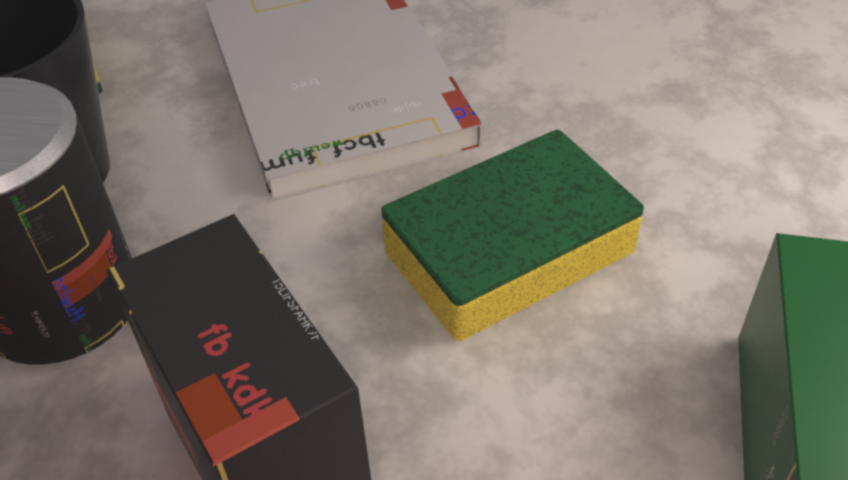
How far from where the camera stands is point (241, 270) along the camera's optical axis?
323 mm

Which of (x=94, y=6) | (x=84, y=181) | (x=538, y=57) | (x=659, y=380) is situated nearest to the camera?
(x=84, y=181)

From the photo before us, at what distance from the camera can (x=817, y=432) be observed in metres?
0.30

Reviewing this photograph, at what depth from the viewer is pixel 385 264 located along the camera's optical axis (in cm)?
45.3

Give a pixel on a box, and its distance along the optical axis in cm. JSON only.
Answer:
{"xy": [240, 362], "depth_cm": 29.7}

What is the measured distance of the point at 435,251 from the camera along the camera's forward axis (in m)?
0.41

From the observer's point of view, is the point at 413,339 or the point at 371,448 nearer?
the point at 371,448

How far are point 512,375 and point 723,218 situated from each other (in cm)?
14.6

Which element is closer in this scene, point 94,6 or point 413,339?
point 413,339

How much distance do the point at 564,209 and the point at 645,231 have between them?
0.187ft

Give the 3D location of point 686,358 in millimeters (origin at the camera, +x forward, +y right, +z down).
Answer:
(410, 116, 52)

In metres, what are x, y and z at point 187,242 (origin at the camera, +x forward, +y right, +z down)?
(0.333, -0.085, 0.001)

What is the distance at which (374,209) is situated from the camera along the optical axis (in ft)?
1.57

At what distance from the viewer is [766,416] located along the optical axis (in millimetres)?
344

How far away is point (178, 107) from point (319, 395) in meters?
0.30

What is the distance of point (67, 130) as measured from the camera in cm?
36.1

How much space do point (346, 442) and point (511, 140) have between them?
251mm

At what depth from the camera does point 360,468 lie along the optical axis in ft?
1.06
